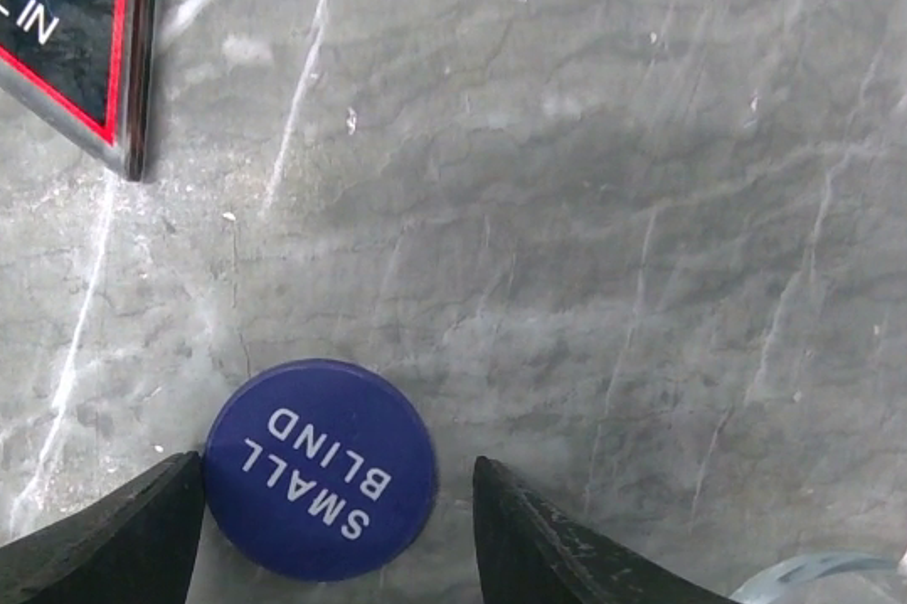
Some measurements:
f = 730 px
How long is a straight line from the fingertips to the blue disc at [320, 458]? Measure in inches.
I estimate 0.2 in.

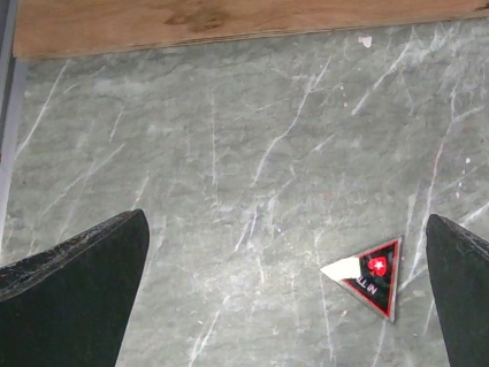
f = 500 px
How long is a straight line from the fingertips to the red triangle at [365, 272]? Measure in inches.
I estimate 9.9 in.

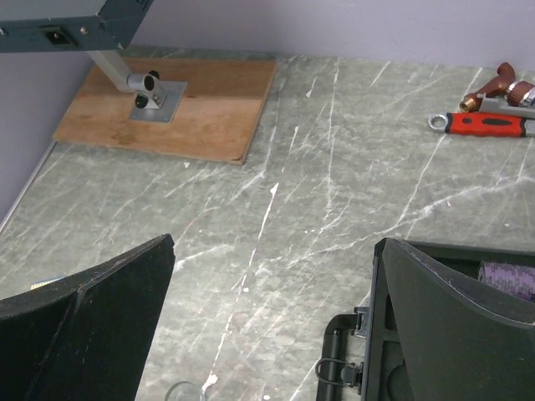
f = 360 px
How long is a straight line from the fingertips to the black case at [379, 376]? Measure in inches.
I estimate 12.6 in.

